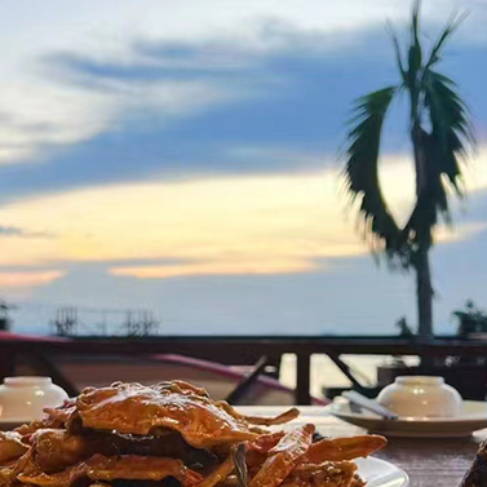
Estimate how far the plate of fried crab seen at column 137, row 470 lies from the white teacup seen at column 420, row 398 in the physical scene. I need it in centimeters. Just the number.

62.0

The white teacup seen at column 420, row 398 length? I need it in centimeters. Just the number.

7.5

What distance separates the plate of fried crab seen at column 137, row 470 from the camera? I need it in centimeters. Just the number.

77.2

